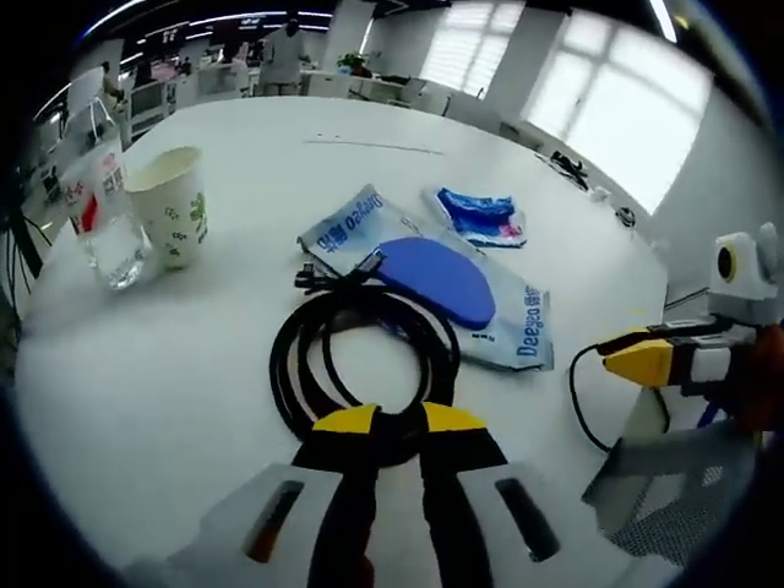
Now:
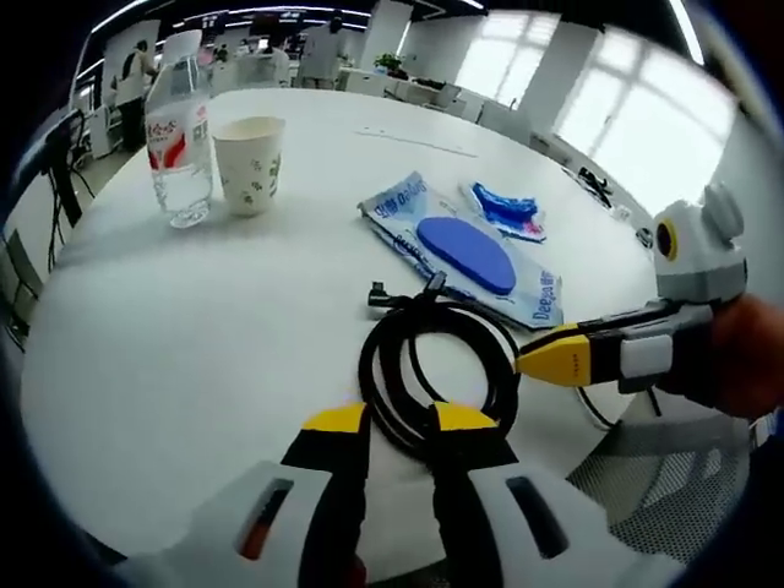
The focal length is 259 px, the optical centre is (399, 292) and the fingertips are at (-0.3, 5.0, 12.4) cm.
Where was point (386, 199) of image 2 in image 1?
[331, 226]
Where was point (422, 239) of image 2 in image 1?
[377, 273]
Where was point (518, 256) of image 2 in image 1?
[497, 272]
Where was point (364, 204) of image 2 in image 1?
[303, 238]
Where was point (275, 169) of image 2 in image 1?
[197, 211]
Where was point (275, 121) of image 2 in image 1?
[192, 154]
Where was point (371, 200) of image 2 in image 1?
[312, 232]
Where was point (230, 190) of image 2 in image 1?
[156, 243]
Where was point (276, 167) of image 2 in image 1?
[198, 208]
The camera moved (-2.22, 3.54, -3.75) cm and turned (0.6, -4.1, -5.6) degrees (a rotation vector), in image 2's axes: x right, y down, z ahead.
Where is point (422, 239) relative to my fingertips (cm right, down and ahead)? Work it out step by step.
In image 1: (377, 273)
Lens distortion: small
With the camera's turn undone = (377, 273) rotated by (-0.6, 4.1, 5.6) degrees = (397, 275)
Shift in y = 275 − 239 = 36 px
Pixels from centre = 275 − 292 = -17 px
Depth = (focal length × move down − pixels from centre × move ahead) / shift = (259 × 3.54 − (-17) × (-3.75)) / 36 = (916.86 − 63.75) / 36 = 853.11 / 36 = 23.7 cm
Right of the camera = (x − centre x) × depth / focal length = (422 − 399) × 23.7 / 259 = 2.1 cm
Down from the camera = (y − centre y) × depth / focal length = (239 − 292) × 23.7 / 259 = -4.8 cm
From the fingertips = (right, down, depth) − fingertips = (2.1, -4.8, 23.7) − (-0.3, 5.0, 12.4) = (2.4, -9.8, 11.3) cm
Would the fingertips close on that exact spot? no
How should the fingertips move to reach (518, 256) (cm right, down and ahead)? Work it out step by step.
In image 1: (497, 272)
Lens distortion: too large to triangulate
Estimated depth ≈ 27.3 cm
Right of the camera ≈ 13.7 cm
Down from the camera ≈ -4.1 cm
From the fingertips = (right, down, depth) − fingertips = (13.7, -4.1, 27.3) − (-0.3, 5.0, 12.4) = (14.0, -9.1, 14.9) cm
Would the fingertips close on that exact spot? no
